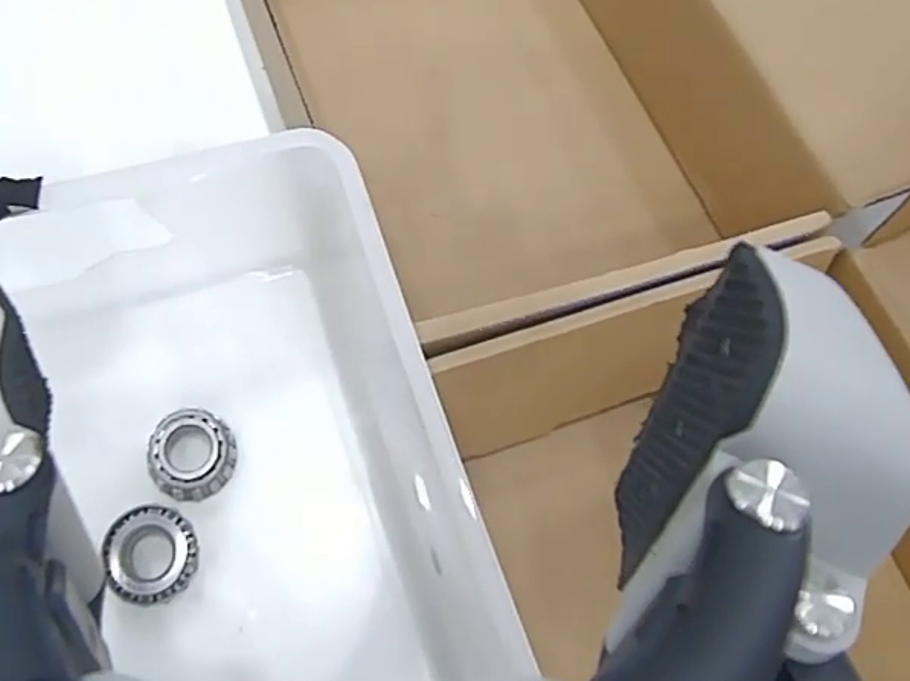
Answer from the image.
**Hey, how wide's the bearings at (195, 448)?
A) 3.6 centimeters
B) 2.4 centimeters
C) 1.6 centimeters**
A

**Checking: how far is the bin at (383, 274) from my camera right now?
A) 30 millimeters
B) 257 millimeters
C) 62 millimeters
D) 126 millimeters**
B

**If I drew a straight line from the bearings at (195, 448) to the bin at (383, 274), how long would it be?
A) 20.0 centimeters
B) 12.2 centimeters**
B

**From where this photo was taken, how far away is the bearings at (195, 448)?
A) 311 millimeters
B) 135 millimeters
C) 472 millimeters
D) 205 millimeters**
A

